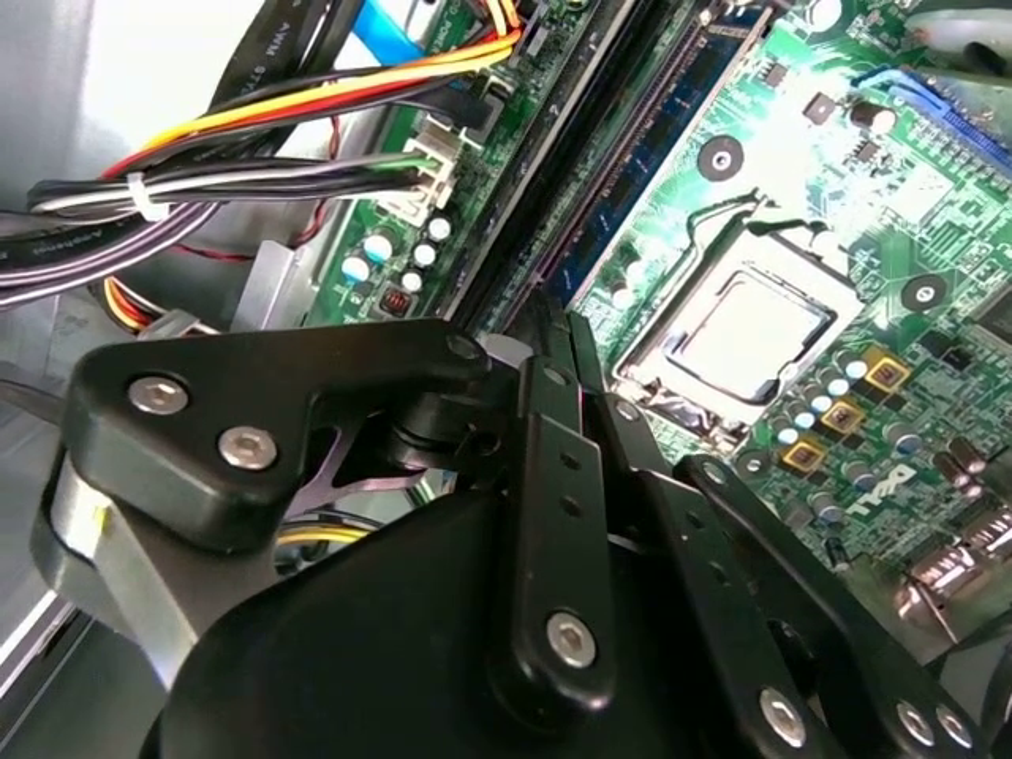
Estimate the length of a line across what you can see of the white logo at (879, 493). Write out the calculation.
Actual size ≈ 2.5 cm
Edges: (854, 515), (909, 468)
Apparent size = √((909 − 854)² + (515 − 468)²) = 72 px
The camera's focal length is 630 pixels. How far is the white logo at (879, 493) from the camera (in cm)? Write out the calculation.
Depth = focal length × actual size / apparent size = 630 × 2.5 / 72 = 21.9 cm
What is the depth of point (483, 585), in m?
0.074
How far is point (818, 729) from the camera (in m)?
0.067
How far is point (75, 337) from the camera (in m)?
0.175
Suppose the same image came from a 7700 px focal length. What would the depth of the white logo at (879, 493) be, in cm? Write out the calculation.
Depth = focal length × actual size / apparent size = 7700 × 2.5 / 72 = 267.4 cm
